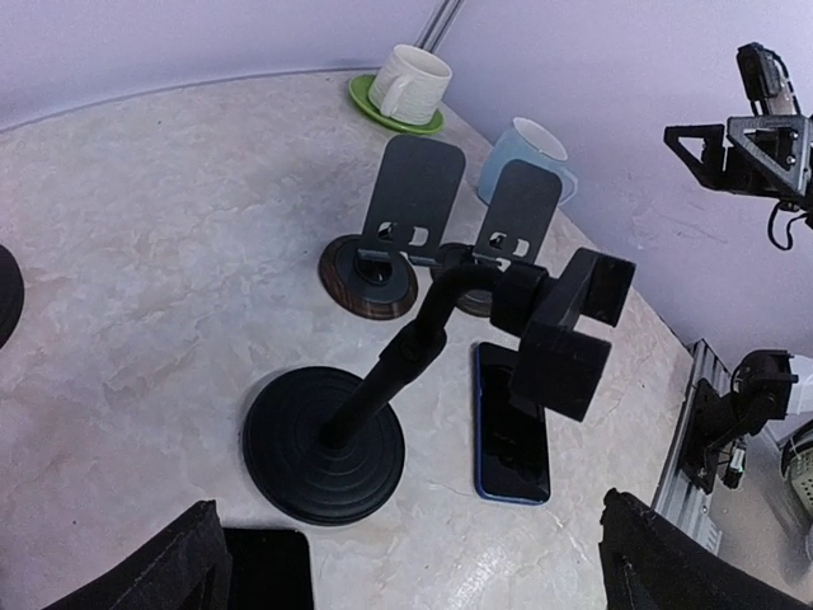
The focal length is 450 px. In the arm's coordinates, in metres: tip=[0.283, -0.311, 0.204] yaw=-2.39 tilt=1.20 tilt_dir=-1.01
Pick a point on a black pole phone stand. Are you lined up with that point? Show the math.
Black pole phone stand: at (365, 272)
Where the gripper would land if it went straight down: (277, 580)
Error right in the image ~ 0.041 m
Error up in the image ~ 0.250 m
Image right, in the arm's axes = (cos(yaw), sin(yaw)) = (cos(-2.39), sin(-2.39)) = (-0.731, -0.683)
Image up, in the arm's axes = (-sin(yaw), cos(yaw)) = (0.683, -0.731)
Move = error right * image right + error up * image up = 0.041 * (-0.731, -0.683) + 0.250 * (0.683, -0.731) = (0.141, -0.211) m
Goal = tip + move = (0.283, -0.311) + (0.141, -0.211) = (0.424, -0.522) m
Distance to move = sqrt(0.141**2 + (-0.211)**2) = 0.254 m
Lined up (within 0.02 m)? 0.254 >= 0.02, so no
